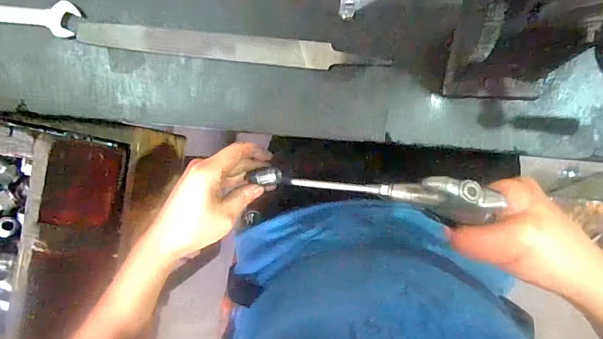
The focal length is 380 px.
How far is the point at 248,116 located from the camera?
14.44 inches

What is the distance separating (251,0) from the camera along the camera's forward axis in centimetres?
36.8

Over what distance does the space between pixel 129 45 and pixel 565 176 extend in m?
0.963

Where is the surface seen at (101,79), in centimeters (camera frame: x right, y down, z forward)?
(-20.2, -9.0, 37.1)

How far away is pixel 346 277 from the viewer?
405 millimetres

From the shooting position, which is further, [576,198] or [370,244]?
[576,198]

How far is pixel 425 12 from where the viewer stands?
0.336m

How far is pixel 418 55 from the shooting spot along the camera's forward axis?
1.138ft

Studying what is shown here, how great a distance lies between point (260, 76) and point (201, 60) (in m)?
0.060

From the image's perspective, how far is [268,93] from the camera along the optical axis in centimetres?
36.4

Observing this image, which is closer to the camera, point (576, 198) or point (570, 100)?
point (570, 100)

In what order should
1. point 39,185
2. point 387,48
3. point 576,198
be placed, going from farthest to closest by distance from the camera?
point 576,198, point 387,48, point 39,185

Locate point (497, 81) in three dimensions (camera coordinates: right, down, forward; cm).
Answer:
(17.1, -7.6, 34.7)

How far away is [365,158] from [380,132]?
0.092ft

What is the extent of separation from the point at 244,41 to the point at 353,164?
0.158 metres

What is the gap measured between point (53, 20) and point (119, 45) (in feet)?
0.230

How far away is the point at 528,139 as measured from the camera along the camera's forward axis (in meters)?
0.357

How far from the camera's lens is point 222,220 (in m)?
0.332

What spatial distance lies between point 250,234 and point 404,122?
9.57 inches

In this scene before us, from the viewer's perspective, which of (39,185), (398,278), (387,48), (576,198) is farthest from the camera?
(576,198)

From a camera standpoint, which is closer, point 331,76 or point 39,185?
point 39,185

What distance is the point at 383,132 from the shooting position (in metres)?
0.361

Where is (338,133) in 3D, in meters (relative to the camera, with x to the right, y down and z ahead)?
(0.035, -0.034, 0.367)
